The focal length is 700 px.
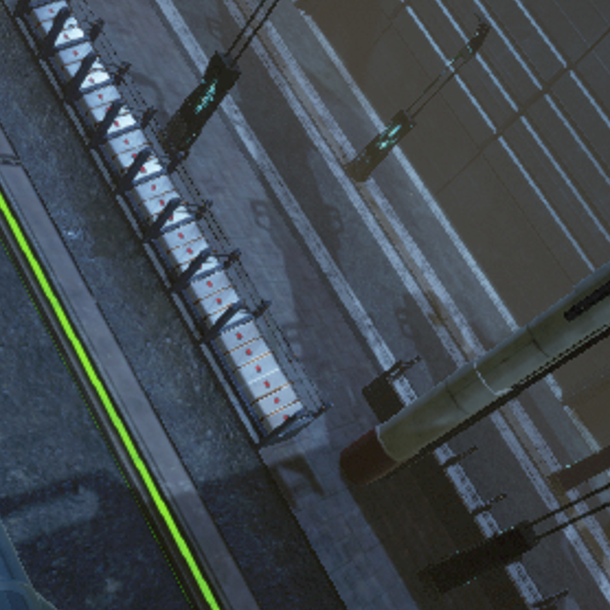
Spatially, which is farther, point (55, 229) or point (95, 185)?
point (95, 185)

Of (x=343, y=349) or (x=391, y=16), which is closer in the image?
(x=343, y=349)

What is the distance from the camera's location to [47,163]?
1507 cm

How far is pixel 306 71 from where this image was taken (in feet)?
84.1

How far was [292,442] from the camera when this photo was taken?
13.4 metres

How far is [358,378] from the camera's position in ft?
53.4

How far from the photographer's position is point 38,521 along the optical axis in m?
10.3

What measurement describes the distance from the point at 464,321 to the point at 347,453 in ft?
31.1

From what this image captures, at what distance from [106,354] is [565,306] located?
769 cm

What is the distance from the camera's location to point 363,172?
74.0ft

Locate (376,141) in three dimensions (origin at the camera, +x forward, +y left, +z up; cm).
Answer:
(2247, -219, 478)

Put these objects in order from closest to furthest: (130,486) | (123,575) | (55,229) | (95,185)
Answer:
(123,575), (130,486), (55,229), (95,185)

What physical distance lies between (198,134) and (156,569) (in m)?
9.84

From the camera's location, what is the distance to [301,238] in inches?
729

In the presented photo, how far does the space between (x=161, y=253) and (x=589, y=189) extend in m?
15.0

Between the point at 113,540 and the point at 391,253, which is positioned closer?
the point at 113,540

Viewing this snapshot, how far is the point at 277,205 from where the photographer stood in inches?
737

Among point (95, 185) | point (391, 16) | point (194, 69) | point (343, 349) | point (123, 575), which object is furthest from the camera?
point (391, 16)

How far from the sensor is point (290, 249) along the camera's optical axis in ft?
58.5

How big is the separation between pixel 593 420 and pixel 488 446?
7.02 metres

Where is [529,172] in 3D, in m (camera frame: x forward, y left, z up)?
(24.27, -7.49, 4.21)

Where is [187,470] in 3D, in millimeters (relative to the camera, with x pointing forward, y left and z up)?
(11829, 2025, -2899)

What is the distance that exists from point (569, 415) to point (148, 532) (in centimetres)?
1625
